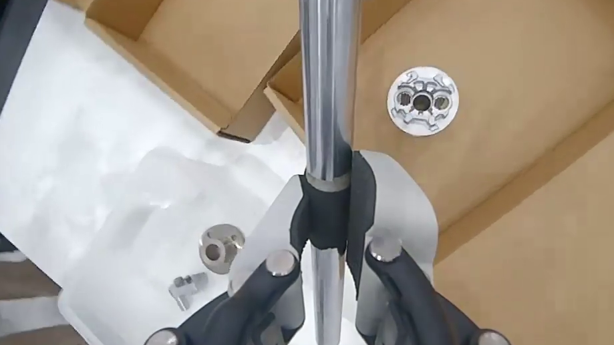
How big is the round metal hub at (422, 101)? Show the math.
Physical span ≈ 6.1 cm
Edge pixels: (387, 101), (458, 101)
Apparent span = 458 - 387 = 71 px
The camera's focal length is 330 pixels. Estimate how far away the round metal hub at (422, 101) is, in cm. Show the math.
Distance from the camera = focal length · physical span / apparent span = 330 · 6.1 / 71 = 28.4 cm
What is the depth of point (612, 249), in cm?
23.2
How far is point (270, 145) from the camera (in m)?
0.36
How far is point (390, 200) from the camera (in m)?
0.10
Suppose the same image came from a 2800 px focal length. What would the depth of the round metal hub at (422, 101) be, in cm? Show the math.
Distance from the camera = focal length · physical span / apparent span = 2800 · 6.1 / 71 = 240.6 cm
